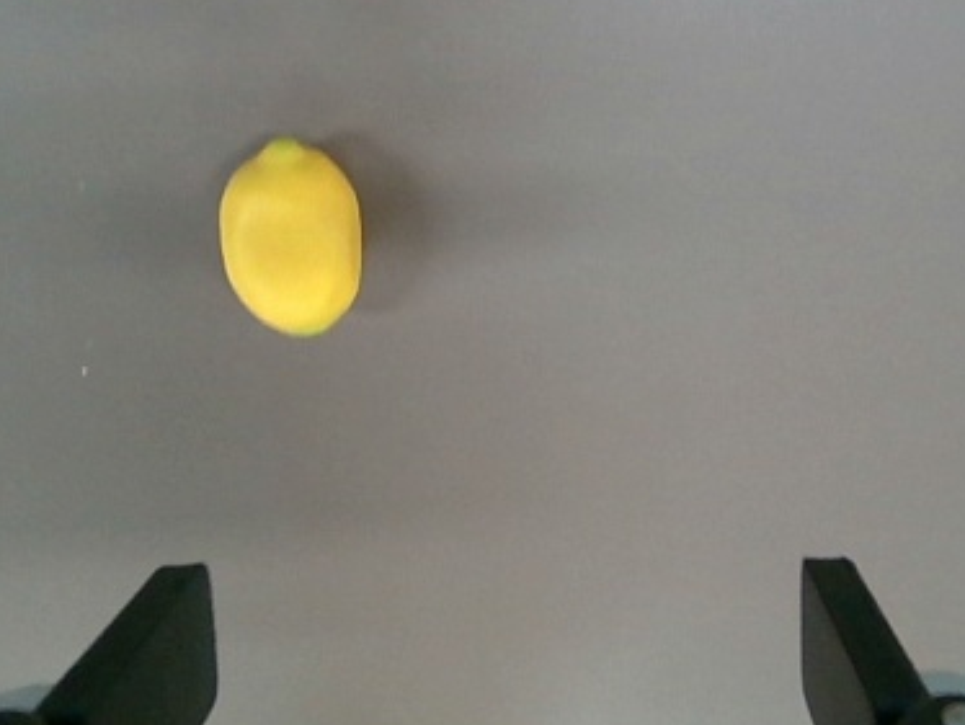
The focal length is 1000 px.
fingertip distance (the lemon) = 28.9 centimeters
